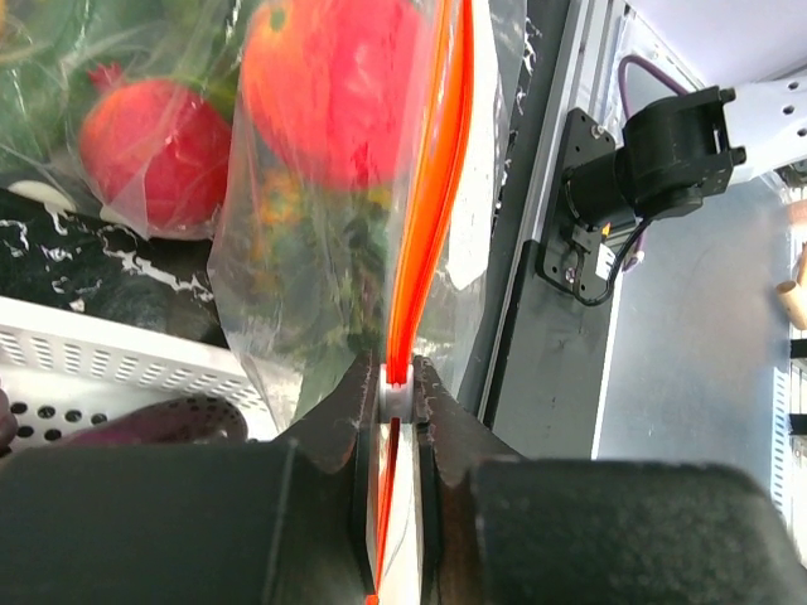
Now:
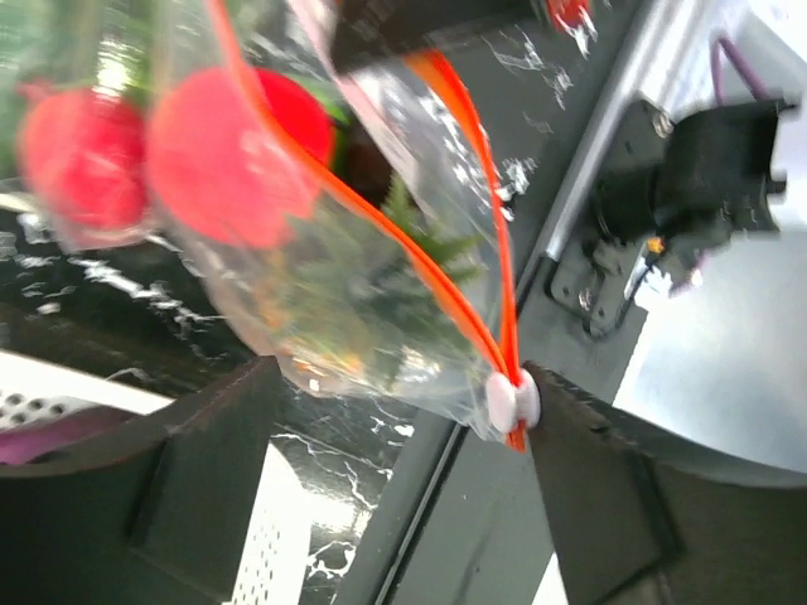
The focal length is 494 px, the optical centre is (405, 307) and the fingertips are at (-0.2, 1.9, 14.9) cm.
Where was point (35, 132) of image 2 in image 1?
[112, 116]
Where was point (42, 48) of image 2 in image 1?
[140, 34]
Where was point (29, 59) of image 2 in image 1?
[116, 44]
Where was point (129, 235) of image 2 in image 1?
[197, 226]
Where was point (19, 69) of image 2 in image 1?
[96, 53]
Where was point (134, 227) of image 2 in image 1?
[203, 219]
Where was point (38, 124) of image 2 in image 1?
[117, 107]
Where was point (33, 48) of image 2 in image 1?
[128, 34]
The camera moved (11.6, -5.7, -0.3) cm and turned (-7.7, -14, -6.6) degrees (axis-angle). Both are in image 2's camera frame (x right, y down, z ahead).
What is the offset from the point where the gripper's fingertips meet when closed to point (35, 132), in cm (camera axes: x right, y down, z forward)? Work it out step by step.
In image 1: (112, 116)
Lens distortion: small
Corrected for the turn = (112, 116) rotated by (7.7, 14, 6.6) degrees = (270, 34)
Parallax in x = 270 - 35 = 235 px
Pixels from centre = 270 - 405 = -135 px
Depth = (focal length * move right - pixels from centre * move ahead) / parallax = (494 * 11.6 - (-135) * (-0.3)) / 235 = (5730.4 - 40.5) / 235 = 5689.9 / 235 = 24.2 cm
Right of the camera ~ -18.4 cm
Down from the camera ~ -8.7 cm
Offset = (right, down, depth) - fingertips = (-18.4, -8.7, 24.2) - (-0.2, 1.9, 14.9) = (-18.2, -10.6, 9.3) cm
Would closing now pinch that exact spot? no
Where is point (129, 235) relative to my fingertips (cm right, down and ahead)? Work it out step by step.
In image 1: (197, 226)
Lens distortion: small
Corrected for the turn = (197, 226) rotated by (7.7, 14, 6.6) degrees = (337, 147)
Parallax in x = 337 - 129 = 208 px
Pixels from centre = 337 - 405 = -68 px
Depth = (focal length * move right - pixels from centre * move ahead) / parallax = (494 * 11.6 - (-68) * (-0.3)) / 208 = (5730.4 - 20.4) / 208 = 5710 / 208 = 27.5 cm
Right of the camera ~ -15.6 cm
Down from the camera ~ -4.1 cm
Offset = (right, down, depth) - fingertips = (-15.6, -4.1, 27.5) - (-0.2, 1.9, 14.9) = (-15.4, -6.0, 12.6) cm
Would closing now pinch that exact spot? no
